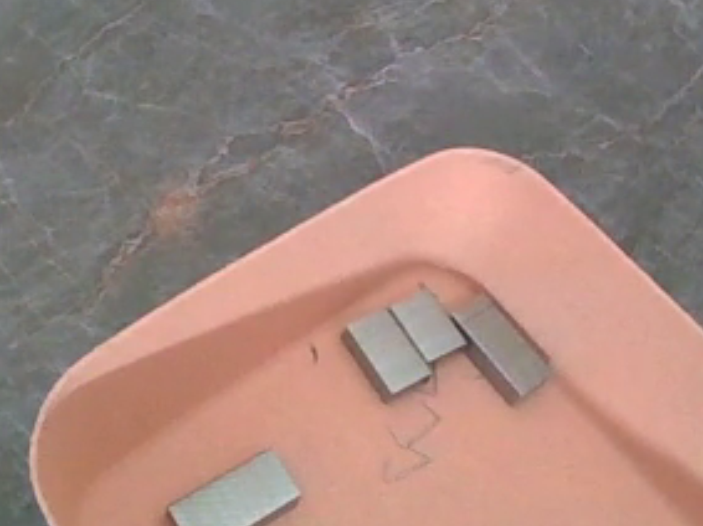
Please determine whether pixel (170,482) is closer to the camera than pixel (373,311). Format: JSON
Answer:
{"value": true}
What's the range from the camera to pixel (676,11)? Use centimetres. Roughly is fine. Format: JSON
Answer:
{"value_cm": 35}
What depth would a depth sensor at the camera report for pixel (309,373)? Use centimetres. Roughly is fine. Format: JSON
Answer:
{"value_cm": 23}
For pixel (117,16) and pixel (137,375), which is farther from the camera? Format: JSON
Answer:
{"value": "pixel (117,16)"}
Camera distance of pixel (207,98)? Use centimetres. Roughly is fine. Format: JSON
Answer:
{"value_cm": 27}
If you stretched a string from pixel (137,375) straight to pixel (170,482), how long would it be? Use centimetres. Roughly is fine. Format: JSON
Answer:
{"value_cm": 3}
